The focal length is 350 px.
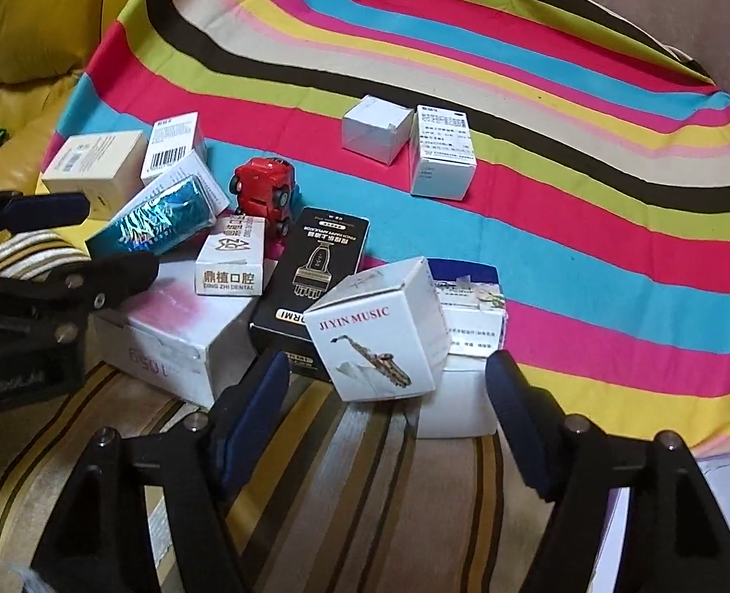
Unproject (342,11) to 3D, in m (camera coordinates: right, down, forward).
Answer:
(-0.045, -0.442, 0.408)

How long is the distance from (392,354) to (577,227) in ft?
0.76

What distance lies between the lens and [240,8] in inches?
13.16

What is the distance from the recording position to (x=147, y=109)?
279mm

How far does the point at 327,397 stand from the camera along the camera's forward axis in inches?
6.23

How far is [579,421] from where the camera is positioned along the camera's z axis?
2.55 inches

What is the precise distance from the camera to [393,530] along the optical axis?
104 mm

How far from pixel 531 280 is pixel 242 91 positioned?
0.33 m

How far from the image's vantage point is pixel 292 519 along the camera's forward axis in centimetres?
10.0

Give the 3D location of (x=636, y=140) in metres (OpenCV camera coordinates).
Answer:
(0.368, -0.203, 0.329)

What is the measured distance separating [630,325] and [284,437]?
0.25 meters

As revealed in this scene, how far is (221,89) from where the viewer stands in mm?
305

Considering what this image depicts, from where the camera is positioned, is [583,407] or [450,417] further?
[583,407]

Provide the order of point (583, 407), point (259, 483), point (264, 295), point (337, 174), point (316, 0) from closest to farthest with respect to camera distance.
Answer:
point (259, 483) < point (264, 295) < point (583, 407) < point (337, 174) < point (316, 0)

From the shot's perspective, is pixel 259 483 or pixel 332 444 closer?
pixel 259 483

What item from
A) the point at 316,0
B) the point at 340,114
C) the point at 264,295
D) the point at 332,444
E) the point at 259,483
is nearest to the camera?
the point at 259,483

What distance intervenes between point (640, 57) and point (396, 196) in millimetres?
531

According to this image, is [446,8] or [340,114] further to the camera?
[446,8]

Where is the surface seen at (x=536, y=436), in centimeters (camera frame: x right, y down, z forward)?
(3.8, 3.2, 6.7)

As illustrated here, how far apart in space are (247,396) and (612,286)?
270mm

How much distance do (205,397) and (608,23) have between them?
67.5cm

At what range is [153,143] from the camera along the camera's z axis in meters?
0.21

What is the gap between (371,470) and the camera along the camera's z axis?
124 millimetres
